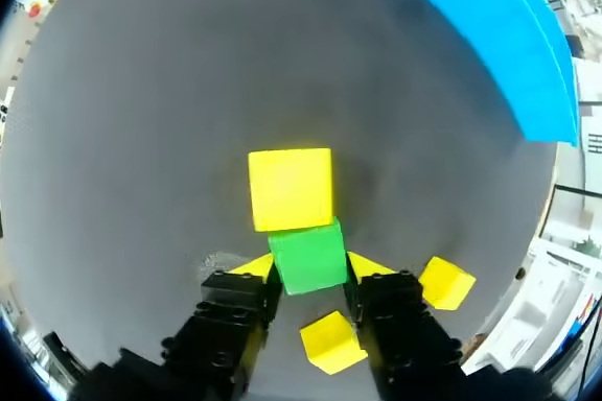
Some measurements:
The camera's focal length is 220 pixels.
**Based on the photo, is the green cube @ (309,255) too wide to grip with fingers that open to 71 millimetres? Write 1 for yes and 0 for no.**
0

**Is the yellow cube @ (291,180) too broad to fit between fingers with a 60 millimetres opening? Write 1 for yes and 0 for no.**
0

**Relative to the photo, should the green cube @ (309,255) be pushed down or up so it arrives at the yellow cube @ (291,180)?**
up

